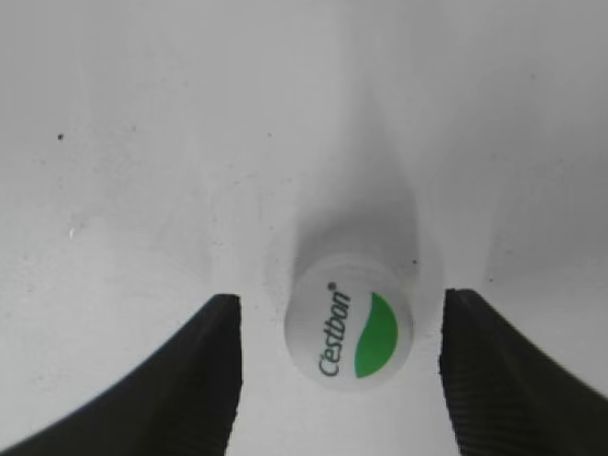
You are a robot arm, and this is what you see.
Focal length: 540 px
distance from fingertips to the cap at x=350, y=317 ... 0.004 m
